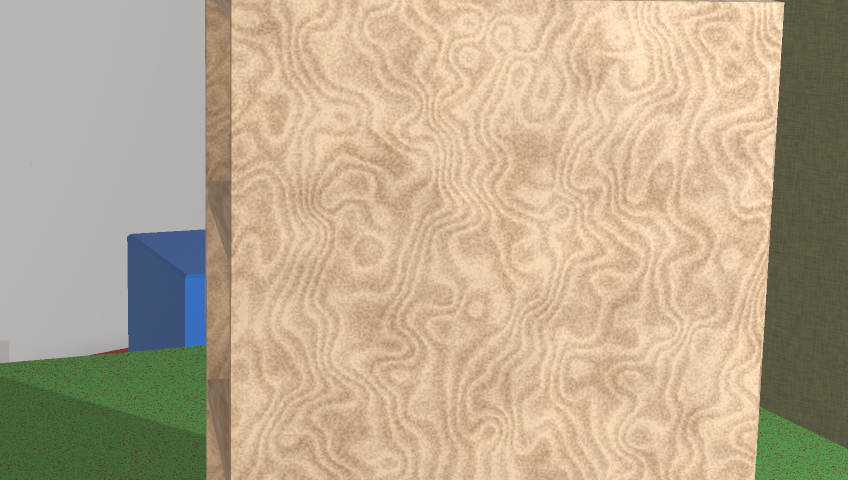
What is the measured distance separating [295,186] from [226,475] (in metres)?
0.191

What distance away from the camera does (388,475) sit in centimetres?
105.0

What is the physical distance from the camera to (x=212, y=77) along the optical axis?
3.977ft

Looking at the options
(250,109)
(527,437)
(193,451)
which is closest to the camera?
(250,109)

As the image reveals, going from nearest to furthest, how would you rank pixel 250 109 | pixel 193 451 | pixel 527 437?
pixel 250 109 → pixel 527 437 → pixel 193 451

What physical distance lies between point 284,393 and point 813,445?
752mm

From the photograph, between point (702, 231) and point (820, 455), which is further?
point (820, 455)

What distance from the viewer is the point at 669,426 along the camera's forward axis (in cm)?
107.6

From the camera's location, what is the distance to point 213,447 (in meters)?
1.264

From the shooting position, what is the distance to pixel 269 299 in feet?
3.335

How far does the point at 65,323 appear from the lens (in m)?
4.482

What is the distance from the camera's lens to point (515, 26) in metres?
1.010

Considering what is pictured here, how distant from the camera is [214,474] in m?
1.268

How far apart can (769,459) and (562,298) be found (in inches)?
24.06

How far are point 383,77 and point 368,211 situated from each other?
0.250 ft

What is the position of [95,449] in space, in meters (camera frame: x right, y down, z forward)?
(-0.288, 0.184, 1.578)

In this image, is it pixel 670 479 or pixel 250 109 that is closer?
pixel 250 109

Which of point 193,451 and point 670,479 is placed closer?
point 670,479

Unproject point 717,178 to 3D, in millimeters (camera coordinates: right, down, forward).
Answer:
(171, -36, 1050)

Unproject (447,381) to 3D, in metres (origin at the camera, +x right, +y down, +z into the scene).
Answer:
(0.014, 0.082, 1.045)

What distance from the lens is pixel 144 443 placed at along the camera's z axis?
159.7cm

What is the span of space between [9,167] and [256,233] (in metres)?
3.417

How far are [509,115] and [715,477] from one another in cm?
25.8
